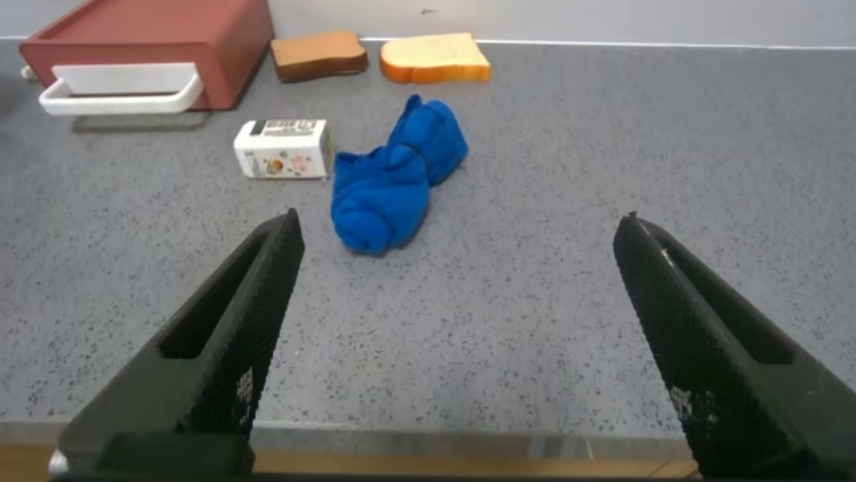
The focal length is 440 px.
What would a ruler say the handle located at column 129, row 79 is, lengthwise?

0.155 m

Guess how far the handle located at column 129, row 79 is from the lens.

0.458 m

